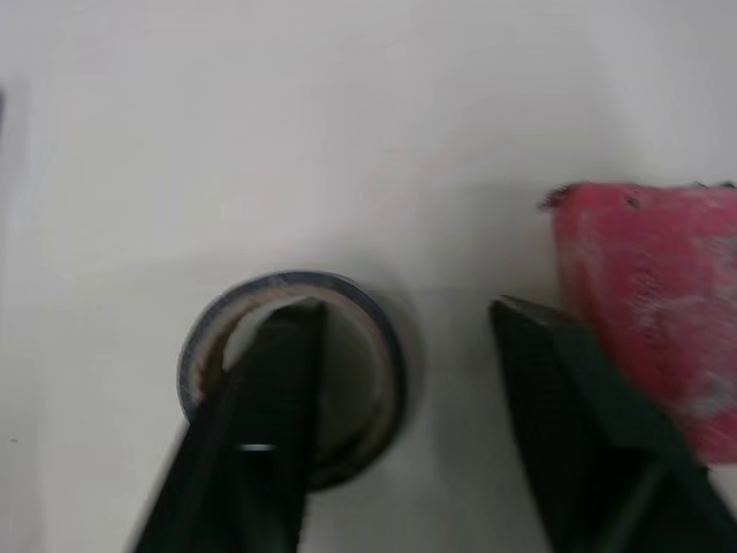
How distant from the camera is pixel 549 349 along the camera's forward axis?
8.0cm

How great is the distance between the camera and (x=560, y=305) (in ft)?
0.339

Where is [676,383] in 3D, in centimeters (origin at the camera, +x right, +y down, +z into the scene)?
(5.6, 2.0, 8.1)

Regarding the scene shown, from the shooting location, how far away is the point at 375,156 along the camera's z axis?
0.382ft

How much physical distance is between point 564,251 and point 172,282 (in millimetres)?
88

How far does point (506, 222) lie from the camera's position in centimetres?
11.0

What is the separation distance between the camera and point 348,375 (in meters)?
0.102

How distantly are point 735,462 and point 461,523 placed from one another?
2.01 inches

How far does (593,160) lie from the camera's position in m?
0.115

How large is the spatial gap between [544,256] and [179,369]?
85mm

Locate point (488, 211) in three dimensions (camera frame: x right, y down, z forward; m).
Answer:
(0.030, -0.015, 0.111)

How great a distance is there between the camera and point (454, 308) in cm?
10.1

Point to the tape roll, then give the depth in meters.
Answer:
(372, 333), 0.096 meters

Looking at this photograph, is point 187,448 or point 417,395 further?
point 417,395

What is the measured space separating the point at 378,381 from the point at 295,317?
2.4cm

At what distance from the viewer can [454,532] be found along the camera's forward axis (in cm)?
8.5

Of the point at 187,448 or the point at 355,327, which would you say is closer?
the point at 187,448
